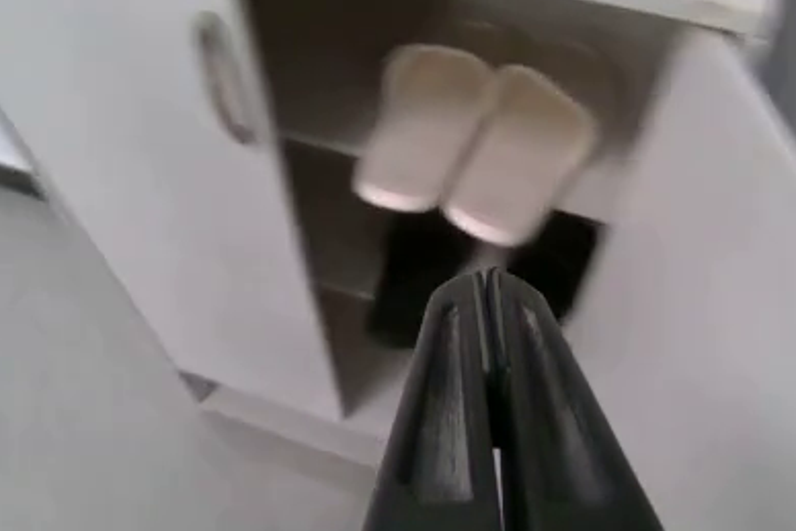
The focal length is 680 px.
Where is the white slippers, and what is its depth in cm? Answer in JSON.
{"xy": [472, 138], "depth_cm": 55.2}
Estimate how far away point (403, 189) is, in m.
0.530
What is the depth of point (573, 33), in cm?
64.3
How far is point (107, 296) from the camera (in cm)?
120.5
